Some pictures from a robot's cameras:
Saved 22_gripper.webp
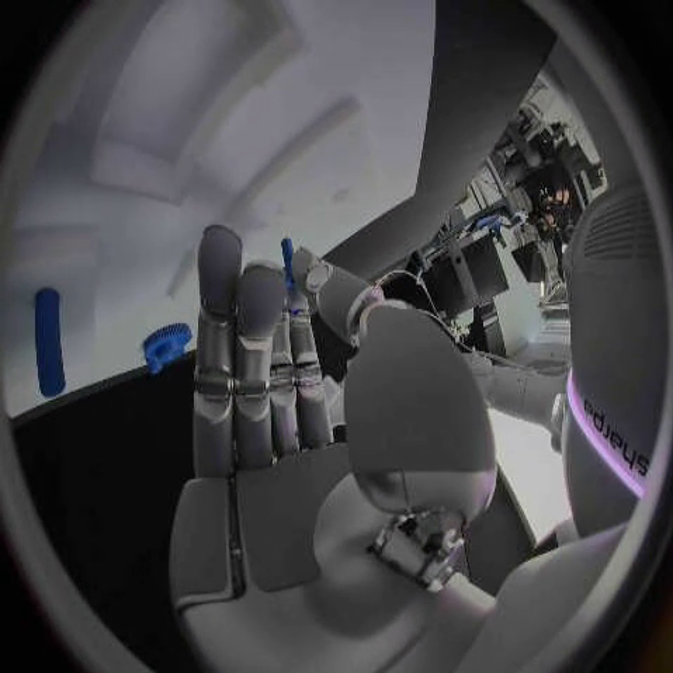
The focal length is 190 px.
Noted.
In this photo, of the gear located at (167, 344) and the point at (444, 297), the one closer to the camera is the gear located at (167, 344).
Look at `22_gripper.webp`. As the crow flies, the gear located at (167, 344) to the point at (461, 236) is 1361mm.
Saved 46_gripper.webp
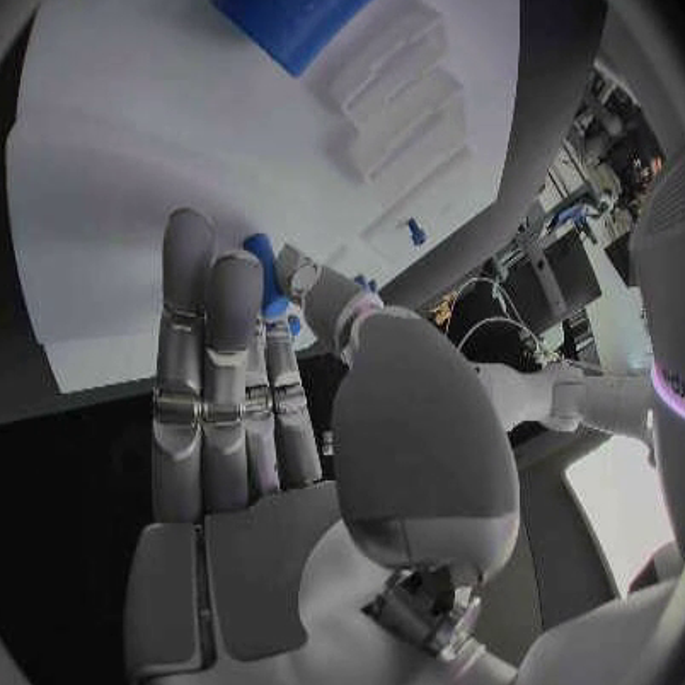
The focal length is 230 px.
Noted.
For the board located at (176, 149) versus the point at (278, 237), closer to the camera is the board located at (176, 149).
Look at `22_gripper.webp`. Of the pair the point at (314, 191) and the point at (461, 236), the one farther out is the point at (461, 236).
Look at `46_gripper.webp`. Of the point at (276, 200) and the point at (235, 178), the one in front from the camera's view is the point at (235, 178).
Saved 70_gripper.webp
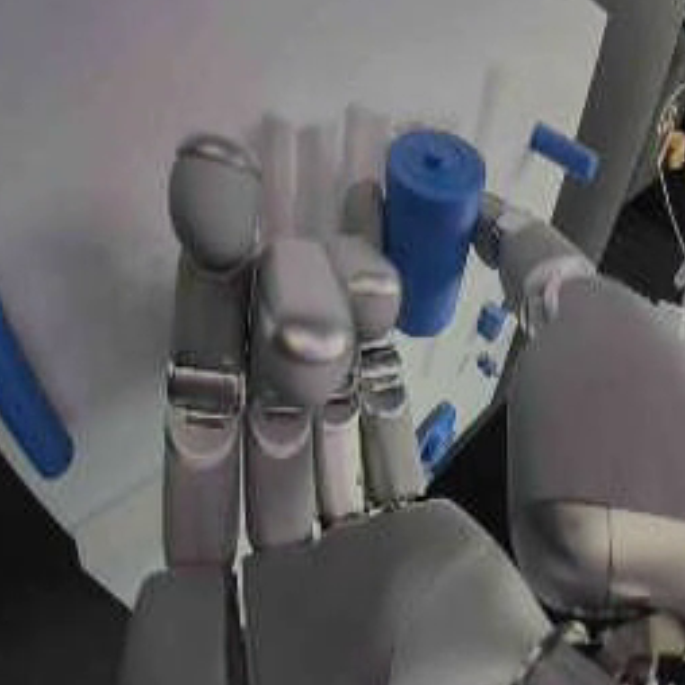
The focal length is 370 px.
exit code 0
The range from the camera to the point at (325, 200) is 135mm.
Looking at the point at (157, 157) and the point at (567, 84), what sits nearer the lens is the point at (157, 157).
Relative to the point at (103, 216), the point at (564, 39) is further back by 77mm.
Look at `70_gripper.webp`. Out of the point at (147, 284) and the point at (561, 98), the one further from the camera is the point at (561, 98).
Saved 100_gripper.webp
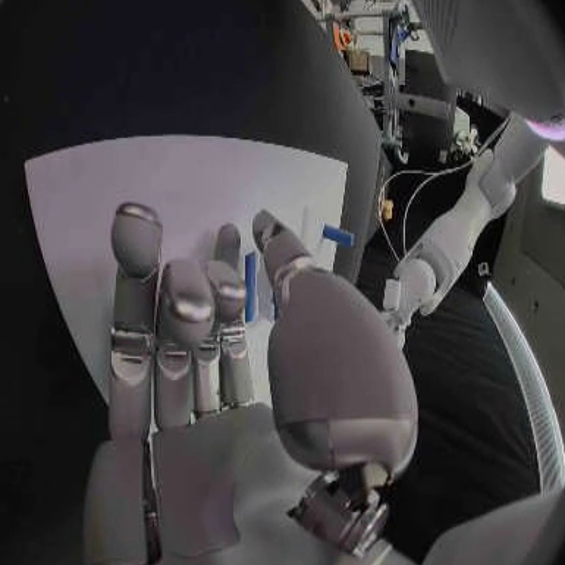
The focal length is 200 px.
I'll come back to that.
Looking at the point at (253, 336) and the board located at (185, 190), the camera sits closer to the board located at (185, 190).
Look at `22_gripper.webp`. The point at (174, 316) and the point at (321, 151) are 185mm apart.
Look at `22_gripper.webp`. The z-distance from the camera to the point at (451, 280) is 1038mm.
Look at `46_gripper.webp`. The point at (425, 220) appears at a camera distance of 219mm.
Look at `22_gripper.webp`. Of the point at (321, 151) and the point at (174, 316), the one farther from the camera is the point at (174, 316).
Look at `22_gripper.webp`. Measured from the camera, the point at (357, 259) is 361mm away.
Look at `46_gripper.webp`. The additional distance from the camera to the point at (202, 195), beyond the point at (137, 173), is 29mm.
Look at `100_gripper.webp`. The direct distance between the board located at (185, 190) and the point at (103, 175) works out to 48mm.
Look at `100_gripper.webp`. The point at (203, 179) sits 112mm from the camera.
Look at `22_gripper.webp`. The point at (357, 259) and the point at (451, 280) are 971mm apart.
